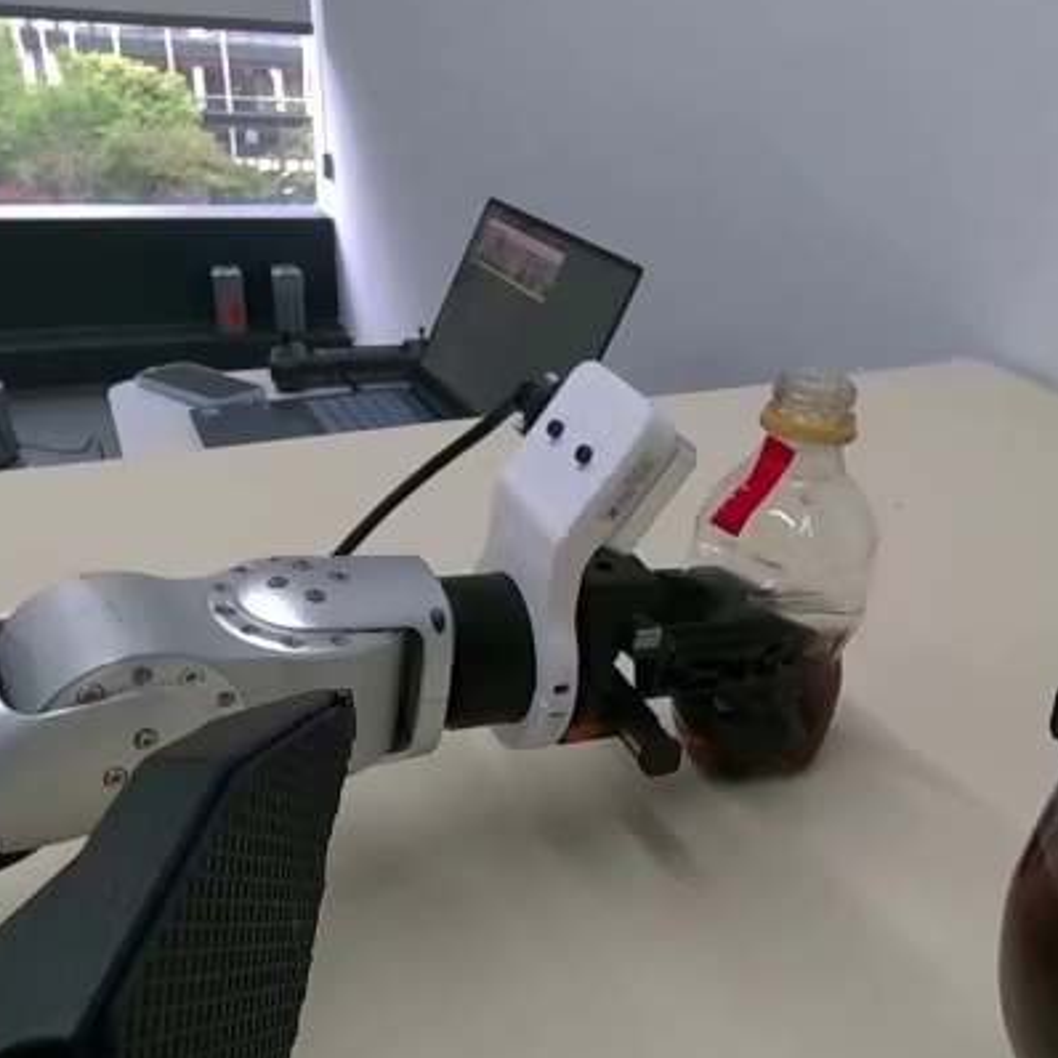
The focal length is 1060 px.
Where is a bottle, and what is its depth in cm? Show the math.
Pixel: (785, 522)
Edge pixels: (741, 776), (816, 374)
Apparent span = sqrt((816 - 741)^2 + (776 - 374)^2) = 409 px
Physical span: about 15.6 cm
Distance from the camera = focal length * physical span / apparent span = 1060 * 15.6 / 409 = 40.4 cm
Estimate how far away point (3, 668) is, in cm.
26.6
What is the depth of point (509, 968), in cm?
32.4
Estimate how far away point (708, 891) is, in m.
0.36
